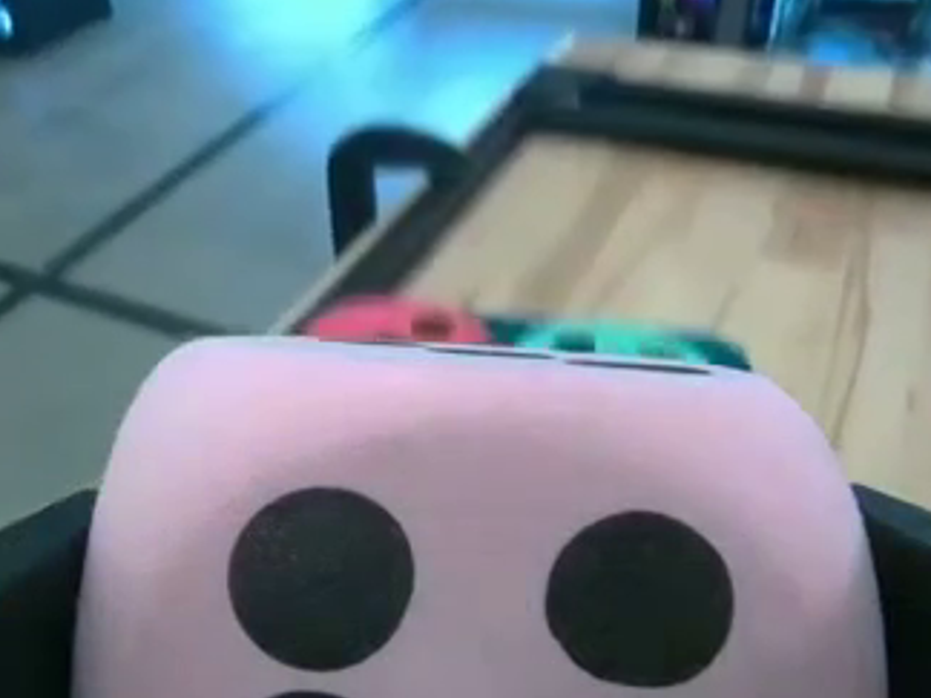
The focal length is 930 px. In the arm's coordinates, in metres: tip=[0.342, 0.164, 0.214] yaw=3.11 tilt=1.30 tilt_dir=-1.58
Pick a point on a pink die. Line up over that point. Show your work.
Pink die: pixel (481, 621)
Where the gripper would land: (480, 524)
Offset right in the image ≈ -0.001 m
Offset up in the image ≈ -0.024 m
Image right, in the arm's axes = (cos(yaw), sin(yaw)) = (cos(3.11), sin(3.11)) = (-1.000, 0.032)
Image up, in the arm's axes = (-sin(yaw), cos(yaw)) = (-0.032, -1.000)
Move = offset right × image right + offset up × image up = -0.001 × (-1.000, 0.032) + (-0.024) × (-0.032, -1.000) = (0.002, 0.024) m
Goal = tip + move = (0.342, 0.164) + (0.002, 0.024) = (0.344, 0.188) m
Length of the move = √(0.002² + 0.024²) = 0.024 m
Lined up before the move (within 0.02 m)? 0.024 ≥ 0.02, so no
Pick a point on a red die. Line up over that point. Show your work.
Red die: pixel (372, 320)
Where the gripper would land: (480, 524)
Offset right in the image ≈ -0.032 m
Offset up in the image ≈ 0.241 m
Image right, in the arm's axes = (cos(yaw), sin(yaw)) = (cos(3.11), sin(3.11)) = (-1.000, 0.032)
Image up, in the arm's axes = (-sin(yaw), cos(yaw)) = (-0.032, -1.000)
Move = offset right × image right + offset up × image up = -0.032 × (-1.000, 0.032) + 0.241 × (-0.032, -1.000) = (0.024, -0.242) m
Goal = tip + move = (0.342, 0.164) + (0.024, -0.242) = (0.366, -0.078) m
Length of the move = √(0.024² + (-0.242)²) = 0.243 m
Lined up before the move (within 0.02 m)? 0.243 ≥ 0.02, so no
